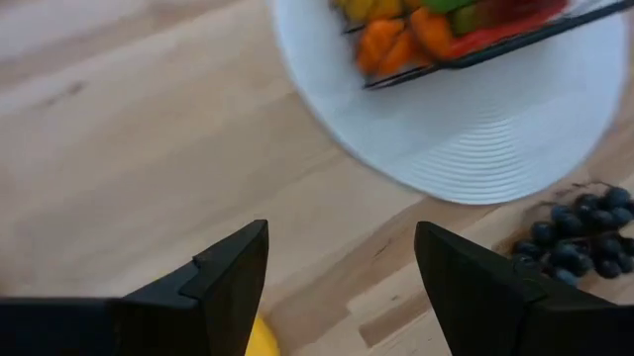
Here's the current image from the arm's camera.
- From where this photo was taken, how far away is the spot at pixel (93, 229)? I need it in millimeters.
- roughly 233 millimeters
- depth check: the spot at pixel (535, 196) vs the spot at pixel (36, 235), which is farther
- the spot at pixel (535, 196)
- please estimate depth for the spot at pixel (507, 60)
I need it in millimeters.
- roughly 314 millimeters
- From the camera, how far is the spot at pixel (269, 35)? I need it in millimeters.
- roughly 270 millimeters
